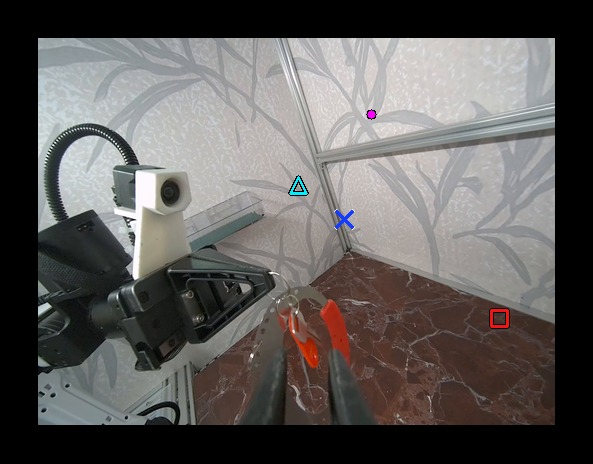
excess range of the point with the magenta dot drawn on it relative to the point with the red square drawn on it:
126 millimetres
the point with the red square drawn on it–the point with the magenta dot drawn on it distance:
554 millimetres
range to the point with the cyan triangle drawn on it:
853 millimetres
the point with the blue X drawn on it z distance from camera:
938 millimetres
